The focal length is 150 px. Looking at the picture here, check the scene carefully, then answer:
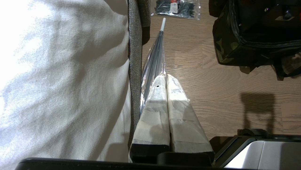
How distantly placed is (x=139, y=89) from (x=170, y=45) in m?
0.319

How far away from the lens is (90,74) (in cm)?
16.2

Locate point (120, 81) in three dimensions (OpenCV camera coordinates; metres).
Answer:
(-0.049, -0.009, 0.244)

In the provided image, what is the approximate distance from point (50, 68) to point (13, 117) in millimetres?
40

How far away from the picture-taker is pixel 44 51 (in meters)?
0.110

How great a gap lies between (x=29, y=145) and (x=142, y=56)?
624 mm

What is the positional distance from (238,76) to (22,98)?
727mm

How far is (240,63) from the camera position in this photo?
640 millimetres

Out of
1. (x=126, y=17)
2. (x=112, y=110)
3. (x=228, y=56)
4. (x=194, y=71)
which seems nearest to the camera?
(x=112, y=110)

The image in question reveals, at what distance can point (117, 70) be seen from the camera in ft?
0.790

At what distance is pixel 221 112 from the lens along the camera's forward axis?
63.6cm

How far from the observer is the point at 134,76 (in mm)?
397

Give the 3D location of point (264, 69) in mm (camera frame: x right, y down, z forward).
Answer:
(492, -79, 653)

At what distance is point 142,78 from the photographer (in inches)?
25.84

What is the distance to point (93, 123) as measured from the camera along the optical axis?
160mm

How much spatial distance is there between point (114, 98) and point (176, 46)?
0.547 m

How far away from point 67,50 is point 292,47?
0.669 meters

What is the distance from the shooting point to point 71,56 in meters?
0.132

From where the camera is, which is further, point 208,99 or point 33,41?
point 208,99

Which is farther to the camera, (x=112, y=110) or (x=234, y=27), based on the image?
(x=234, y=27)

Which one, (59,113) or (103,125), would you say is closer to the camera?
(59,113)

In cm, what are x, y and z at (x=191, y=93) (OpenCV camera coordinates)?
(17.6, 2.4, 65.6)

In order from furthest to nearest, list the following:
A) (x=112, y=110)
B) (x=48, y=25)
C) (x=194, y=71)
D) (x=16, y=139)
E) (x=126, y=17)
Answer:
(x=194, y=71) > (x=126, y=17) > (x=112, y=110) > (x=48, y=25) > (x=16, y=139)
